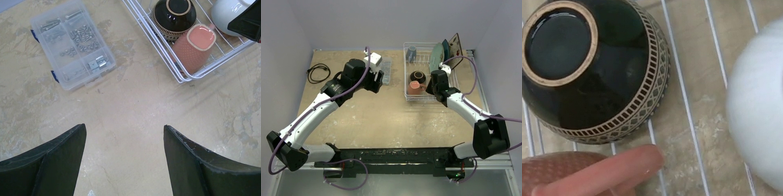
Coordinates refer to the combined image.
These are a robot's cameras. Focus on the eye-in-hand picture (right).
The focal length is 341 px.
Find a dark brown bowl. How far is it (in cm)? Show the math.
Pixel: (593, 64)
Opposite edges: (537, 9), (647, 119)
Size in pixels = √((647 − 537)² + (119 − 9)²) = 156 px
Real size ≈ 9.8 cm
Distance = focal length × real size ÷ size in pixels = 341 × 9.8 ÷ 156 = 21.4 cm
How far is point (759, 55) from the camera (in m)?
0.18
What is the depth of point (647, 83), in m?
0.22
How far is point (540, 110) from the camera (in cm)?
22.1
